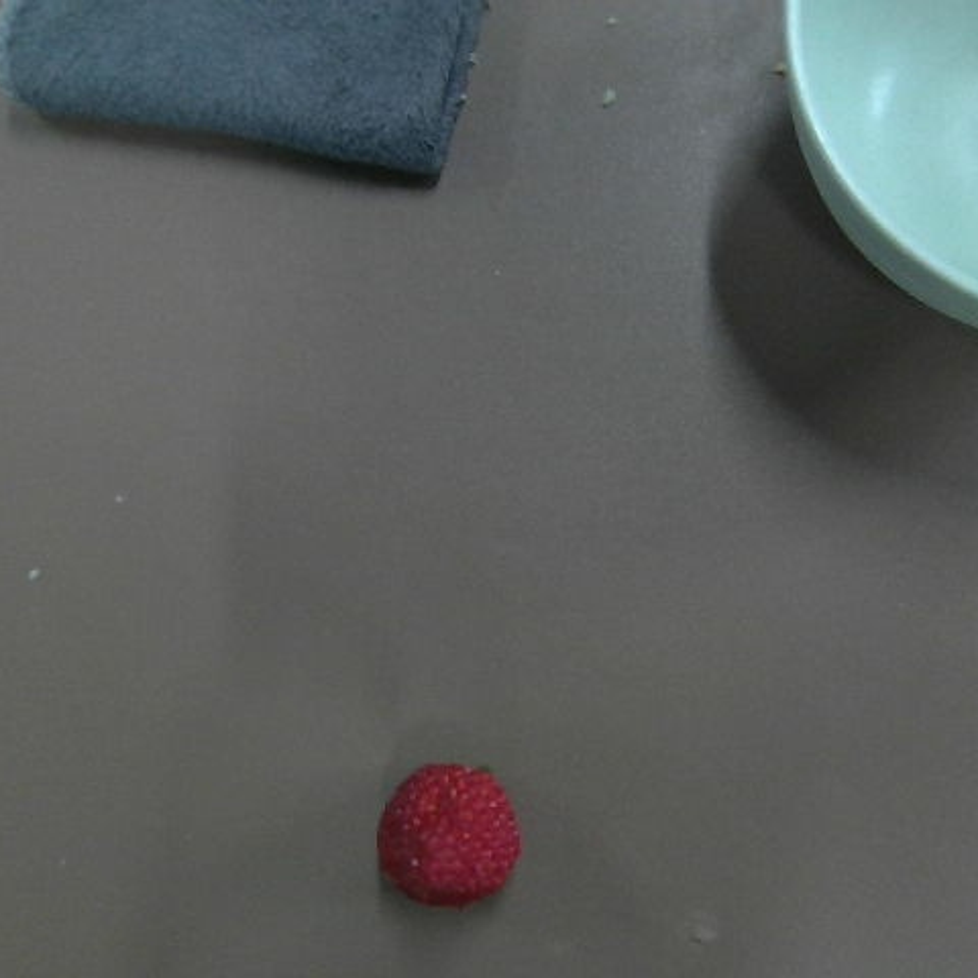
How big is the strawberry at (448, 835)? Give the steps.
Physical size ~ 3.1 cm
Opposite edges: (377, 835), (518, 835)
Apparent size = 518 - 377 = 141 px
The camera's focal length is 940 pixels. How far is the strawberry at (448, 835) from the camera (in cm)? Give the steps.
Distance from the camera = focal length * physical size / apparent size = 940 * 3.1 / 141 = 20.7 cm
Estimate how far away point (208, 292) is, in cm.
24.8
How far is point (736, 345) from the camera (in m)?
0.239
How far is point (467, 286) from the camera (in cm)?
24.5
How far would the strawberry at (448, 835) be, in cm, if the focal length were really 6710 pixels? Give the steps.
Distance from the camera = focal length * physical size / apparent size = 6710 * 3.1 / 141 = 147.5 cm
